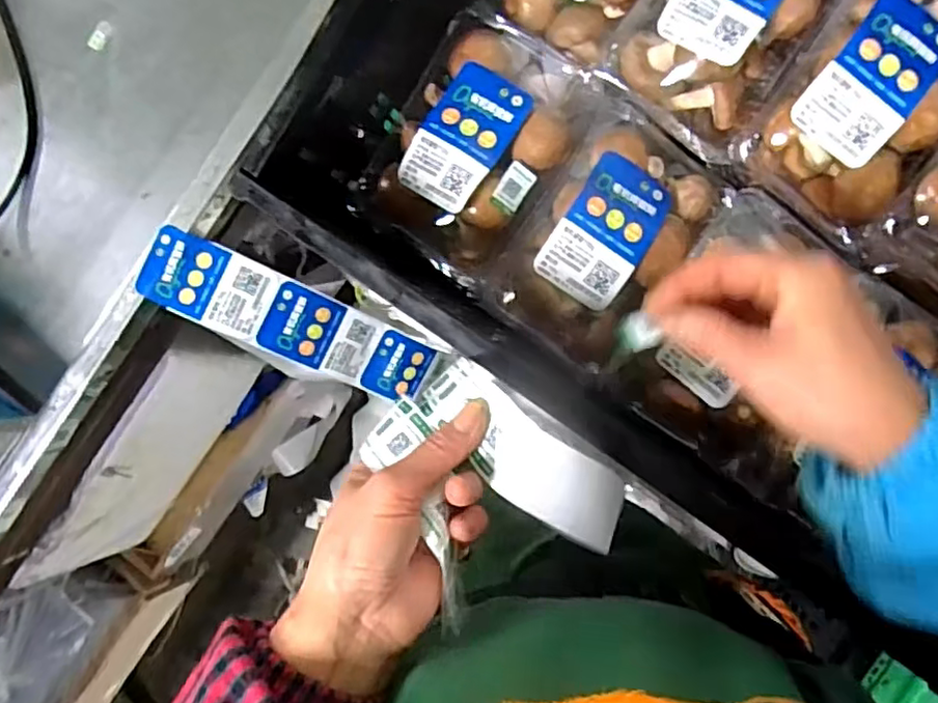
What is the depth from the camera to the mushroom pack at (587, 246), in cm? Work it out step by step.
Opposite edges: (661, 131), (530, 335)
Real size across the view ≈ 17.0 cm
Apparent size = √((661 − 530)² + (335 − 131)²) = 242 px
Focal length ≈ 670 px
Distance from the camera = focal length × real size ÷ apparent size = 670 × 17.0 ÷ 242 = 47.1 cm
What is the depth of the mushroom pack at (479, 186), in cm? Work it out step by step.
Opposite edges: (540, 44), (421, 249)
Real size across the view ≈ 17.2 cm
Apparent size = √((540 − 421)² + (249 − 44)²) = 237 px
Distance from the camera = focal length × real size ÷ apparent size = 670 × 17.2 ÷ 237 = 48.6 cm
